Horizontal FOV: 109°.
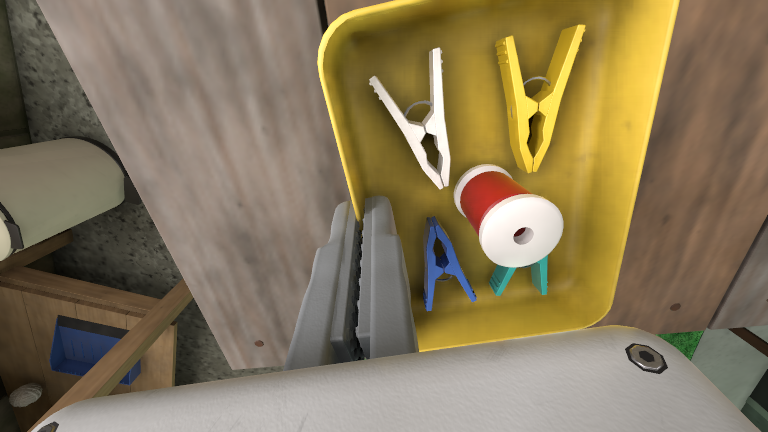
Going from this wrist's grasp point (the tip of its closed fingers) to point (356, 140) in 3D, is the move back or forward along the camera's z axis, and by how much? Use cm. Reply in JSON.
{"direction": "back", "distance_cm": 2.3}

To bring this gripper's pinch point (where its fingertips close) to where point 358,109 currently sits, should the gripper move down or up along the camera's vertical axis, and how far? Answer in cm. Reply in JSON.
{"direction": "up", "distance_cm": 3.7}

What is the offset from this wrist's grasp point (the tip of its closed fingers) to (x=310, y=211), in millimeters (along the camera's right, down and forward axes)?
(-38, 6, 29)

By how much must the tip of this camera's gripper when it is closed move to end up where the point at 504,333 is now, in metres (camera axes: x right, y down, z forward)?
(0.071, 0.070, -0.002)

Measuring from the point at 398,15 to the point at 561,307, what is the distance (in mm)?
160

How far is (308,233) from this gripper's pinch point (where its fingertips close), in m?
0.058

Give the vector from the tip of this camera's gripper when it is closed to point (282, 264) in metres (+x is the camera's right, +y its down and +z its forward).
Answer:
(-0.062, 0.042, 0.047)

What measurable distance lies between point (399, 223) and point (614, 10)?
11.7cm

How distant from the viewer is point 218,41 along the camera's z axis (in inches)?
5.33

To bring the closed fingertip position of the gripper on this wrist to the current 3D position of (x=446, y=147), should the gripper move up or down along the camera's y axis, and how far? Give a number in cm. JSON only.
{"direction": "up", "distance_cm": 2.0}

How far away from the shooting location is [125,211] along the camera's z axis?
1004mm

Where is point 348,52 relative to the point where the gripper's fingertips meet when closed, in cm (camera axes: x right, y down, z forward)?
(-0.5, -5.6, -3.7)

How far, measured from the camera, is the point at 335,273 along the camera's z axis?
0.084 metres

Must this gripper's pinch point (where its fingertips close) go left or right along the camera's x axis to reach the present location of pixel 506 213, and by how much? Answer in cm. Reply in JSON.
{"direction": "right", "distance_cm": 4.9}

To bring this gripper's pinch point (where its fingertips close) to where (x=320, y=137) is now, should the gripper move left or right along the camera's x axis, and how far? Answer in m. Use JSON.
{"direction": "left", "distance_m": 0.027}

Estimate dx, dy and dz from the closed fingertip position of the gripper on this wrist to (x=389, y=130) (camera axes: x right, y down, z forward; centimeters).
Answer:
(1.1, -3.0, -2.3)

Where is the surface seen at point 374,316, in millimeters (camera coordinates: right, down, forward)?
(-2, 25, 68)

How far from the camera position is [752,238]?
18.6cm

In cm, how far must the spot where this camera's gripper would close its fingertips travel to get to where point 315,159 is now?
4.2

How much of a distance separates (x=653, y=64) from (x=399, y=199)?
0.102 metres
